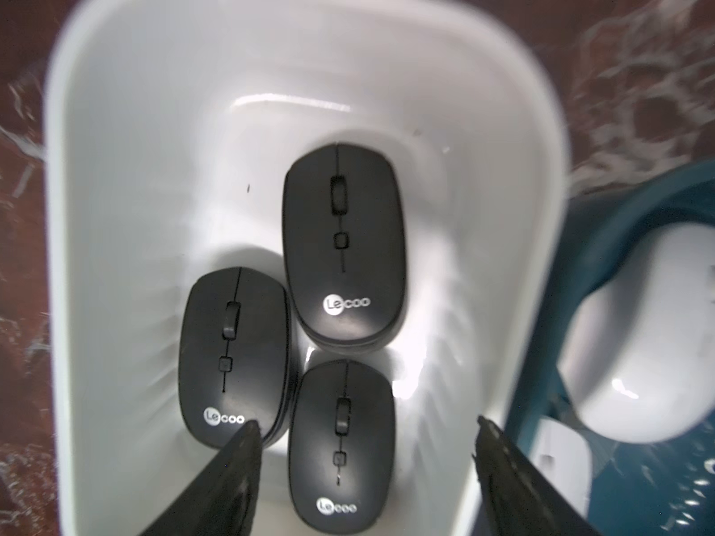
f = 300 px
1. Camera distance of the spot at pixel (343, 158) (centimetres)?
I'd say 13.5 cm.
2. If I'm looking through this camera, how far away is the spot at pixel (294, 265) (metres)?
It's 0.138 m away.
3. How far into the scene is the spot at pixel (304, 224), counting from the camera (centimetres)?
Somewhere near 13.7 cm.
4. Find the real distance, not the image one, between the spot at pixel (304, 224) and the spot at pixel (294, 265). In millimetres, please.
Roughly 18 mm.
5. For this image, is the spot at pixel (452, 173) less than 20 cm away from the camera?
yes
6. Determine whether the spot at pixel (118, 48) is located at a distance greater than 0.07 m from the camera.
yes
